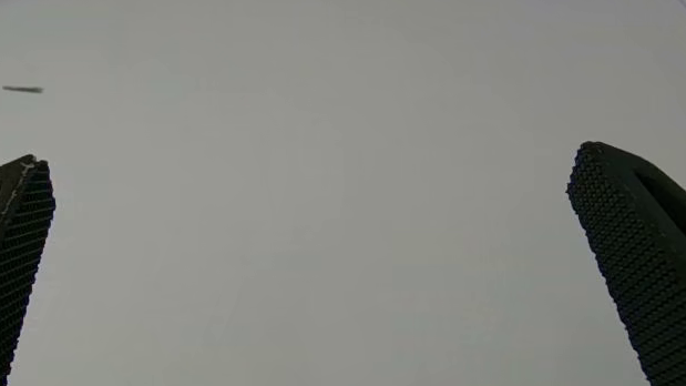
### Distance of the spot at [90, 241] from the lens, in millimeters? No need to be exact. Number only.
315

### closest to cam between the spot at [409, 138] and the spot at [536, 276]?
spot at [536, 276]

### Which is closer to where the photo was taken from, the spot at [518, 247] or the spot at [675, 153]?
spot at [518, 247]

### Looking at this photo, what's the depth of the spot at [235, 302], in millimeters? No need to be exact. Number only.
295

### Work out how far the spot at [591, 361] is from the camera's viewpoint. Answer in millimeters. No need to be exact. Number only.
290

